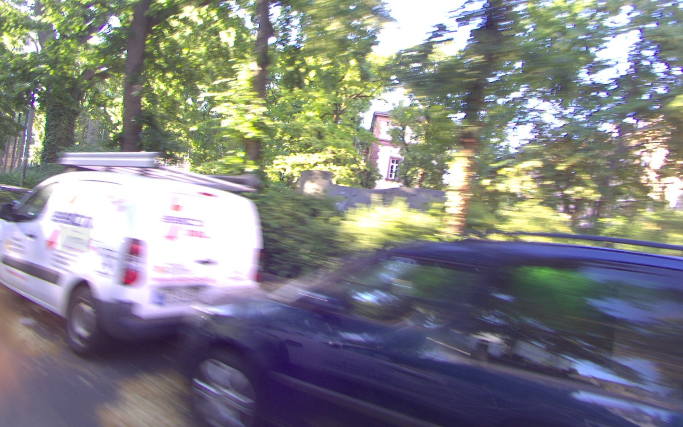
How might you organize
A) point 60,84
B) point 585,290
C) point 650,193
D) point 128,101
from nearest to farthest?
point 585,290 → point 128,101 → point 60,84 → point 650,193

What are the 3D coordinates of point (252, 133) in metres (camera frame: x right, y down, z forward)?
(-2.09, -1.99, 8.11)

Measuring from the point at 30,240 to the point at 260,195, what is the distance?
12.7 feet

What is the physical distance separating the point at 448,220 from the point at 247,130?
466cm

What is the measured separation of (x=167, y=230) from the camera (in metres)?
3.41

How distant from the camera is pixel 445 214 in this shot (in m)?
7.04

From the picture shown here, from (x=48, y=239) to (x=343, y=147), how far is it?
61.3 ft

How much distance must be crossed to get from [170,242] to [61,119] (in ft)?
68.9

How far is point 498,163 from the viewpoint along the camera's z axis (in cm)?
1225

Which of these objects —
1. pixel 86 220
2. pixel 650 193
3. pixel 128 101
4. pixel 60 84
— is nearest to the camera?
pixel 86 220

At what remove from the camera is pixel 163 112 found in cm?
1247

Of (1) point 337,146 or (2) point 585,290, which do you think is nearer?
(2) point 585,290

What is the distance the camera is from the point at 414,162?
72.1 feet

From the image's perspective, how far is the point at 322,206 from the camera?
25.9 feet

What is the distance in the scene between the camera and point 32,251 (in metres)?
4.00

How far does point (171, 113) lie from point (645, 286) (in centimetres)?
1560

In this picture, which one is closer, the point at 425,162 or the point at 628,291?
the point at 628,291

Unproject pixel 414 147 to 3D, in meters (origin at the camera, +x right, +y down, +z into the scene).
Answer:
(1.58, -1.60, 7.76)

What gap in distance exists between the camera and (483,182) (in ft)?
39.9

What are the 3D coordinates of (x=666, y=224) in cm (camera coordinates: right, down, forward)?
(758, 4, 822)

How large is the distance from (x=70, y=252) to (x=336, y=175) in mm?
22347

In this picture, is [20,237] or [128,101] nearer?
[20,237]

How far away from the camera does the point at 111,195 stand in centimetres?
353
